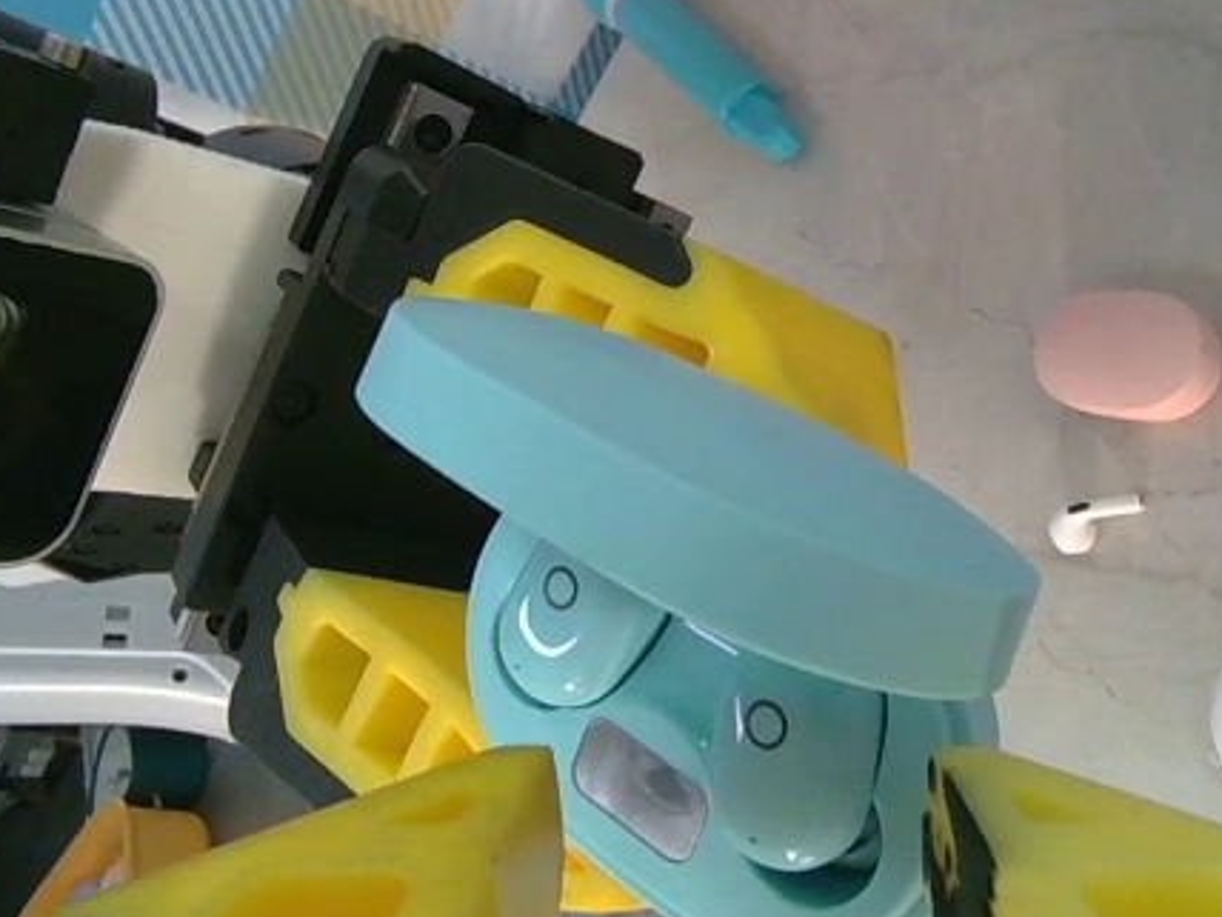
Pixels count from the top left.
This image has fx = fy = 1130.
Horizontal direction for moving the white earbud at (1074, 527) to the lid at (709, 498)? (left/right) Left
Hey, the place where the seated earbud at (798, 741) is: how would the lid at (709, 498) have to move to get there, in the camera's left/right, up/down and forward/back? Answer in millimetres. 7 mm right, 24 mm down and 24 mm forward
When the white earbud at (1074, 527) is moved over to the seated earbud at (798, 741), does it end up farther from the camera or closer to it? Closer
